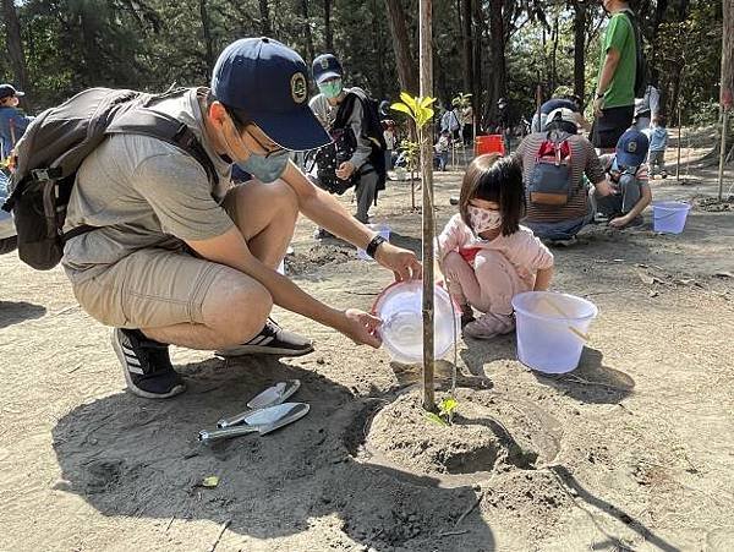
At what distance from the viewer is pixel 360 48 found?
3117cm

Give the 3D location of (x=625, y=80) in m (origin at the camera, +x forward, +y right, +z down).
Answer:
(5.08, 2.07, -1.56)

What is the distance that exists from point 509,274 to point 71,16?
94.4ft

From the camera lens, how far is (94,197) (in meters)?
2.26

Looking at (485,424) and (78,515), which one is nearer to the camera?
(78,515)

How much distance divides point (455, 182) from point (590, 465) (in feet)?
28.5

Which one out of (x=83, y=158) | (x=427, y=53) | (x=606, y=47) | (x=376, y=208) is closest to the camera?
(x=427, y=53)

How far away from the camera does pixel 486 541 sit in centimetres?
171

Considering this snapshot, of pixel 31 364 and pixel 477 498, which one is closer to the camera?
pixel 477 498

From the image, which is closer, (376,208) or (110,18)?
(376,208)

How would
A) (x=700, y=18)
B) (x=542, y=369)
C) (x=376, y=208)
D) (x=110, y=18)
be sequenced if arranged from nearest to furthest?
(x=542, y=369) < (x=376, y=208) < (x=700, y=18) < (x=110, y=18)

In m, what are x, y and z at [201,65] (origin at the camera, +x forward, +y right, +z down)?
(34.44, -8.99, -11.41)

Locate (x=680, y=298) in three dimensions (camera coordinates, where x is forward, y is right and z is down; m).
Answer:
(3.66, 1.81, 0.13)

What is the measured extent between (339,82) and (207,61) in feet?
96.5

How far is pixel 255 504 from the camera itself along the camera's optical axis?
6.17ft

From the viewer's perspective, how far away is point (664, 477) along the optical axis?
1.96 metres

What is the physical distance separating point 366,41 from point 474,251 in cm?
3006

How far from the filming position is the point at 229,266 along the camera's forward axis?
2229mm

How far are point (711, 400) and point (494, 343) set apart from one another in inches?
38.0

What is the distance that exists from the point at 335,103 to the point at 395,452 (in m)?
3.91

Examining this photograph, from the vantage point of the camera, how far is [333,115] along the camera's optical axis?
5.46 m

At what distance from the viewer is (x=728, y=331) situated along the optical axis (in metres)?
3.12

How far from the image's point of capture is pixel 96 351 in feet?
10.1
